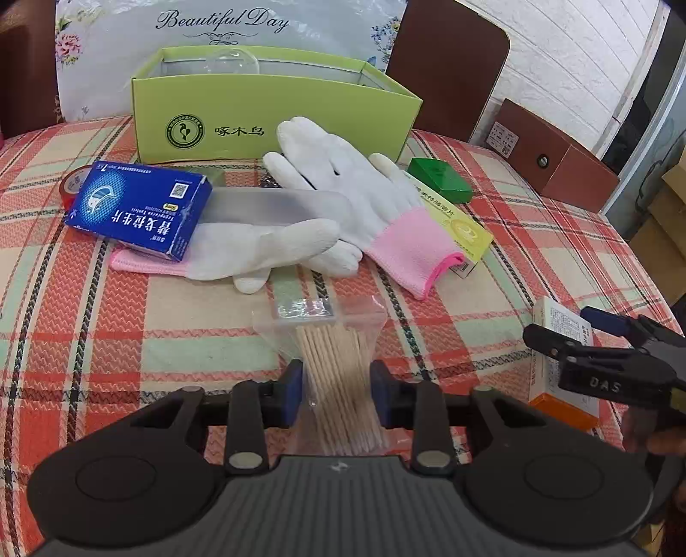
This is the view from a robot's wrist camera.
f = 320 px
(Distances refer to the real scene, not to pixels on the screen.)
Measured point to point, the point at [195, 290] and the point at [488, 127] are 60 centimetres apart.
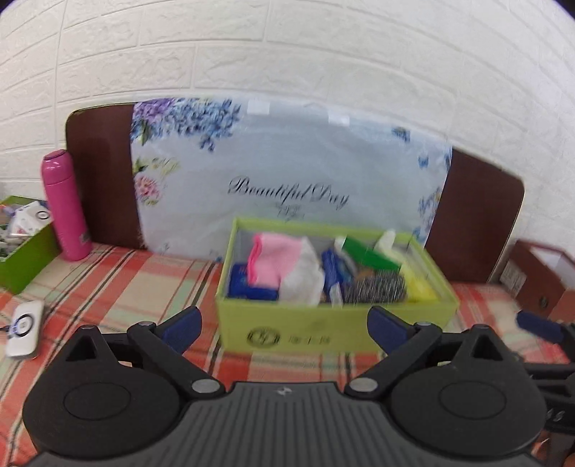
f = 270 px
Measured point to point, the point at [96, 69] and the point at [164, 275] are 37 centimetres apart.
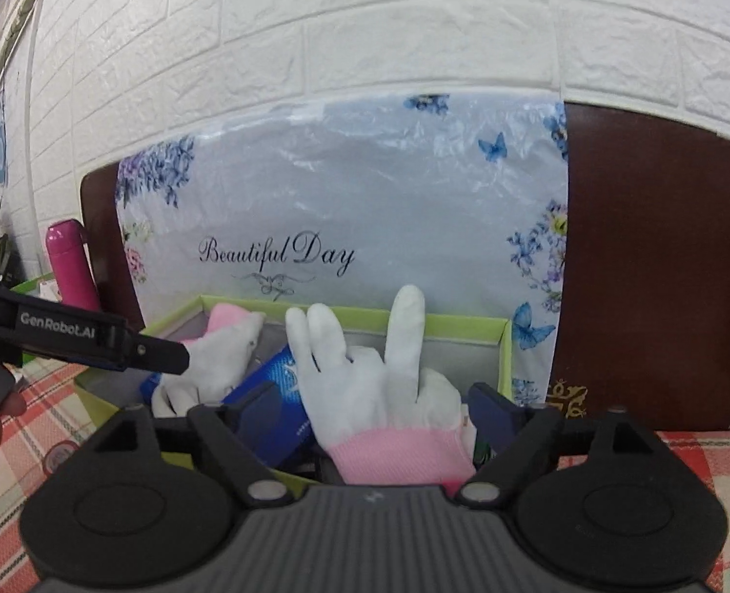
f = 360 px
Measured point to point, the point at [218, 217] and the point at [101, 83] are 36 centimetres apart.
